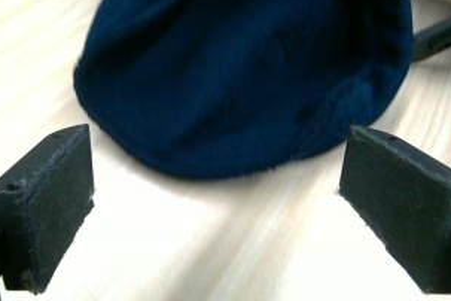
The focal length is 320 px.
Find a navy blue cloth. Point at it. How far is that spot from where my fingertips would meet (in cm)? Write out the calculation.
Where the fingertips would meet: pixel (216, 143), depth ≈ 11.4 cm
Navy blue cloth: pixel (247, 55), depth ≈ 18.9 cm
Ahead = object depth - fingertip depth = 18.9 - 11.4 = 7.5 cm
Right of the fingertips ≈ 2.5 cm
Down from the fingertips ≈ -4.6 cm
Total distance = sqrt(ahead^2 + right^2 + down^2) = sqrt(7.5^2 + 2.5^2 + (-4.6)^2) = 9.1 cm
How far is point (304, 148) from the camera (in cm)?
18.7
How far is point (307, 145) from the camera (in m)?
0.187
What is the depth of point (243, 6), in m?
0.194
